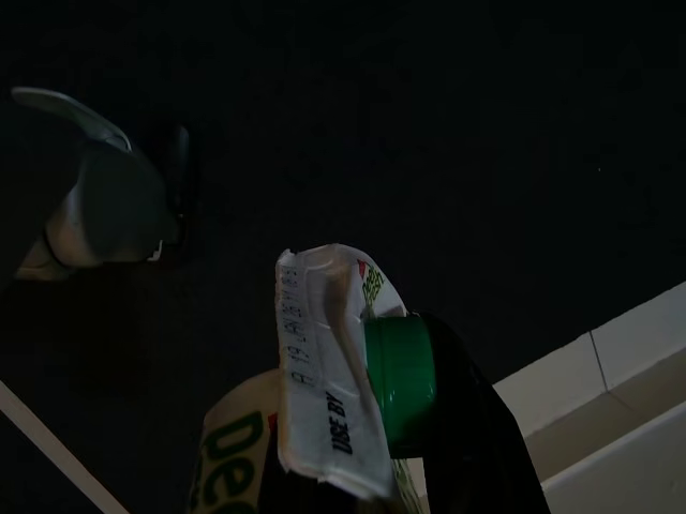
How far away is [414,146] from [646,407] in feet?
1.953

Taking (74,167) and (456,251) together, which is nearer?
(74,167)

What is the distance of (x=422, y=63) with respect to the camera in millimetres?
615

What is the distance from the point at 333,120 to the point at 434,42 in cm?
18.2

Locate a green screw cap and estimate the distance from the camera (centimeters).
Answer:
(400,381), 6.9 centimeters

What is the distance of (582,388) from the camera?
755mm

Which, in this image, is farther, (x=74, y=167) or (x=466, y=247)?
(x=466, y=247)

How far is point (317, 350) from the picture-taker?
6.6 centimetres

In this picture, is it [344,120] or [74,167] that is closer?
[74,167]

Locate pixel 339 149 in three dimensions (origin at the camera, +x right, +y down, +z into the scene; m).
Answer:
(-0.006, -0.146, 0.616)

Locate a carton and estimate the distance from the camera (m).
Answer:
[321, 352], 0.066 m

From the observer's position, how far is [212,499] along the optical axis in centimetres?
6.3

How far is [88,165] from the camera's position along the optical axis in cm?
24.2

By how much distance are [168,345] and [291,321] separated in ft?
2.048

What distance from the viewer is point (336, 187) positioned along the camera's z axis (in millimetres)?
624

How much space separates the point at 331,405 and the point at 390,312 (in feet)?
0.109

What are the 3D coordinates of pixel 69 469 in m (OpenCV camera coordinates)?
(-0.407, 0.323, 0.642)

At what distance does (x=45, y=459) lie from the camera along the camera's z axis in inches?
25.05

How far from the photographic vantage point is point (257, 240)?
623mm
